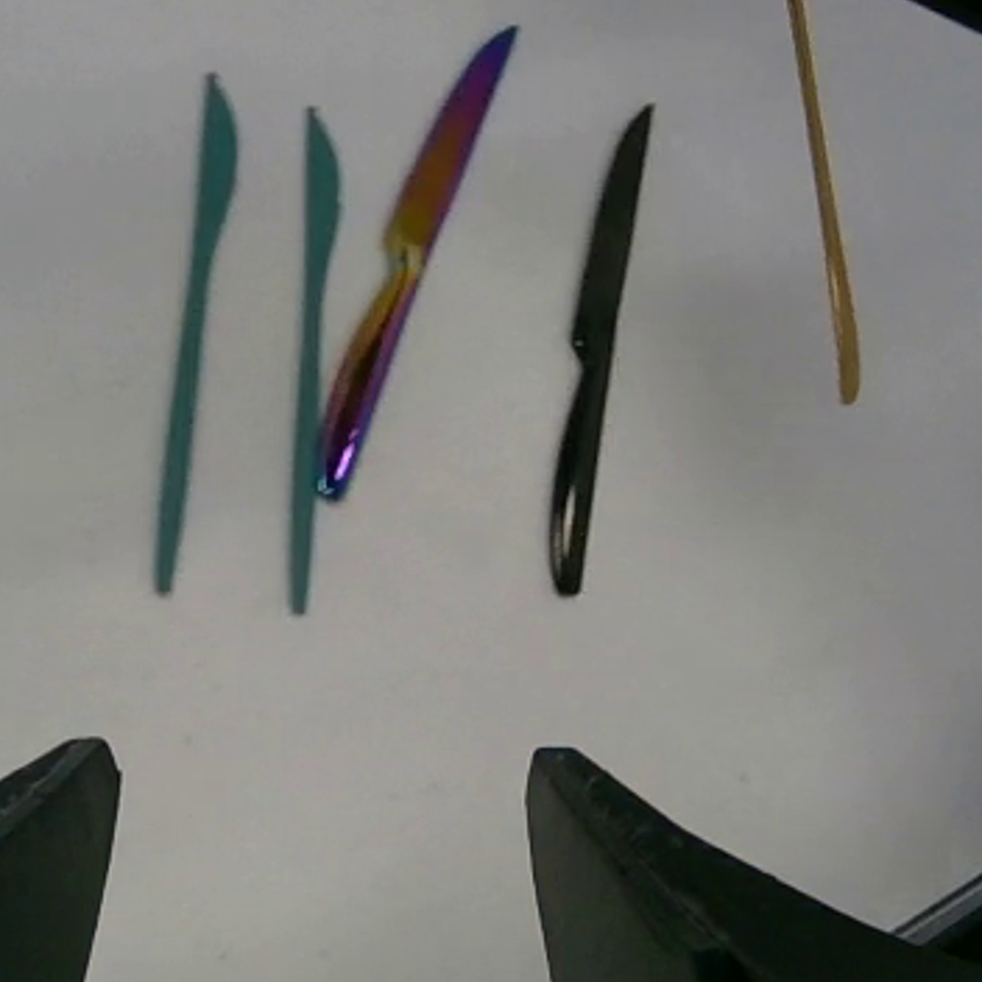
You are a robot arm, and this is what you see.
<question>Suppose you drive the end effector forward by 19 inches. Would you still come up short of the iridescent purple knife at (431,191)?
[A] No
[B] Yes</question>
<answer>A</answer>
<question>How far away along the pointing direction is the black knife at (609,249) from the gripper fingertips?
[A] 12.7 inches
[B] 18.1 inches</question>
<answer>A</answer>
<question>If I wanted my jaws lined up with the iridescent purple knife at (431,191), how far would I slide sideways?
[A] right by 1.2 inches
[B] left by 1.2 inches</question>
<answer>A</answer>
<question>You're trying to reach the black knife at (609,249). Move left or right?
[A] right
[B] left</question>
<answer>A</answer>
